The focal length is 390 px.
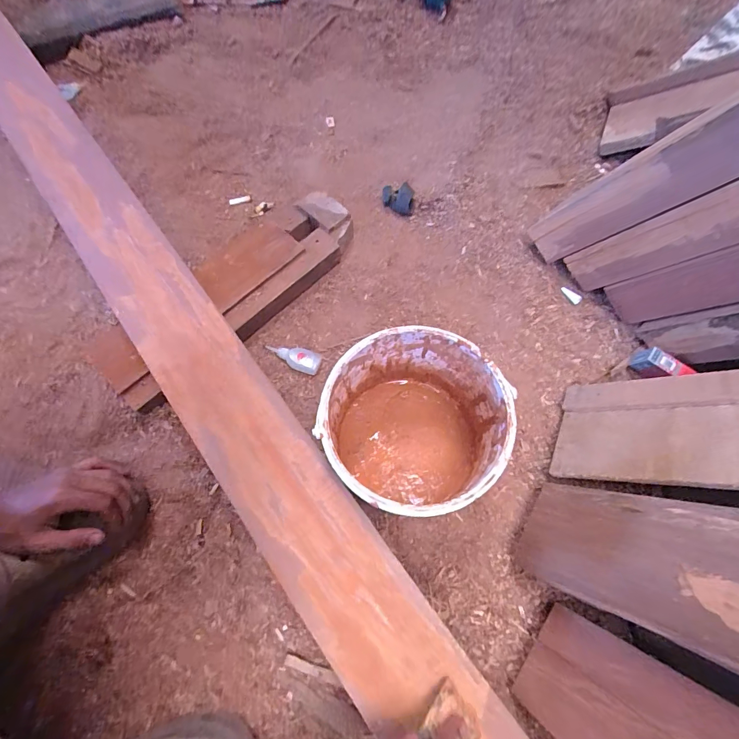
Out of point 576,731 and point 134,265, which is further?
point 134,265

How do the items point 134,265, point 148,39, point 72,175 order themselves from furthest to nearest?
point 148,39
point 72,175
point 134,265

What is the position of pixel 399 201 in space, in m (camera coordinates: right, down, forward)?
(0.054, -0.301, 0.693)

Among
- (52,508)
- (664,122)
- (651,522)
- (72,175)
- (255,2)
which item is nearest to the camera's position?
(651,522)

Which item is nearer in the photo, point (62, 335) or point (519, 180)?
point (62, 335)

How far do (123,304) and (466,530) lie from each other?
20.59 inches

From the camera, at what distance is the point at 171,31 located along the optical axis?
0.878 metres

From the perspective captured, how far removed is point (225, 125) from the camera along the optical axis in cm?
79.8

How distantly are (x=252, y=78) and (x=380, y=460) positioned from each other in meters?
0.902

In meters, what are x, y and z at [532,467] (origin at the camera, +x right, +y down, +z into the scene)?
(0.219, 0.132, 0.520)

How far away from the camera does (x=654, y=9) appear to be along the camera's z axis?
0.927 meters

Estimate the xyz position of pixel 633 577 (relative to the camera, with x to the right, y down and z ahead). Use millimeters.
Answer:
(227, 179, 332)

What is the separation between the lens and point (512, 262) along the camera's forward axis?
2.117 feet

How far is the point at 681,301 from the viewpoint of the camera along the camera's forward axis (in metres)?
0.513

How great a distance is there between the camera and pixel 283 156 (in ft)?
2.592

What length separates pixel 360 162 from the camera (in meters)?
0.764

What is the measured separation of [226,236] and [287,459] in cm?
44.8

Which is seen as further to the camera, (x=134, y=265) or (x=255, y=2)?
(x=255, y=2)

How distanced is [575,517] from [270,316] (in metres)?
0.490

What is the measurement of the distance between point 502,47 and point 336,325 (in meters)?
0.784

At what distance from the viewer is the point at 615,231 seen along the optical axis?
1.725 ft

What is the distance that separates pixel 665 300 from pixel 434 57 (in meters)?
0.761

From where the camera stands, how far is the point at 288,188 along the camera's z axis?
76.4 cm
